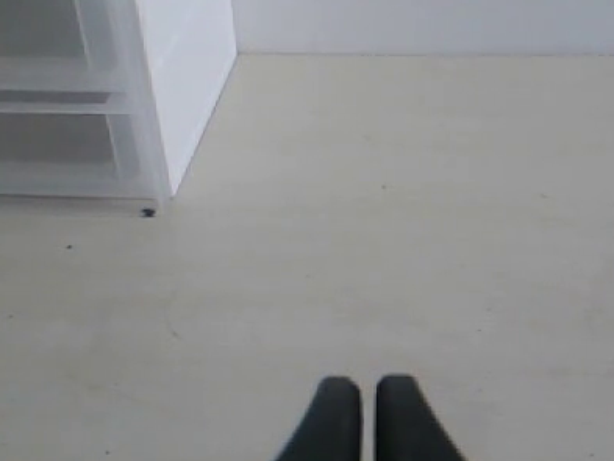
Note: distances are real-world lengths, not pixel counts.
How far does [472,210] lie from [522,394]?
6.02 inches

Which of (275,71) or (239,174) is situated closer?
(239,174)

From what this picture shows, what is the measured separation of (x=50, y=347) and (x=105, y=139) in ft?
0.45

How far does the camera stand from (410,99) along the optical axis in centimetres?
60.6

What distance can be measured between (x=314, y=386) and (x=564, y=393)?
0.12 meters

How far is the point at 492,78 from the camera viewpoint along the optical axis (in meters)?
0.63

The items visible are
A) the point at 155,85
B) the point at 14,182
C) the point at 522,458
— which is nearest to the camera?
the point at 522,458

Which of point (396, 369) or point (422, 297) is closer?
point (396, 369)

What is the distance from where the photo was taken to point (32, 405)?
36.6 centimetres

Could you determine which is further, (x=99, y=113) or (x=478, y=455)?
(x=99, y=113)

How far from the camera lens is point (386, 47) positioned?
667mm

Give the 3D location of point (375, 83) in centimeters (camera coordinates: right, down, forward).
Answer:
(5.7, -12.1, 63.0)

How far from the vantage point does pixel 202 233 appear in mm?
470

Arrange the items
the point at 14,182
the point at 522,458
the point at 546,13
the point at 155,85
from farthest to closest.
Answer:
the point at 546,13 > the point at 14,182 > the point at 155,85 > the point at 522,458

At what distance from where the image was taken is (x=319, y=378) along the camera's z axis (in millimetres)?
366

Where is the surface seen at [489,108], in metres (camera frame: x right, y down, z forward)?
(0.141, -0.094, 0.584)

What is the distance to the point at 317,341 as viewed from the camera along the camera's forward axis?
387 mm

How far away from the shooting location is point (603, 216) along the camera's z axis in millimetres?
459

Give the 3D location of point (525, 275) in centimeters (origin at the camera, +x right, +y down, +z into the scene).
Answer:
(12.1, 2.5, 41.8)

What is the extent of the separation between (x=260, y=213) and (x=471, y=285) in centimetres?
14.3

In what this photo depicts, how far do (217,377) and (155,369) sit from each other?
31mm

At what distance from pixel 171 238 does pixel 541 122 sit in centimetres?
28.5

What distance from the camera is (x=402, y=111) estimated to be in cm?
58.9
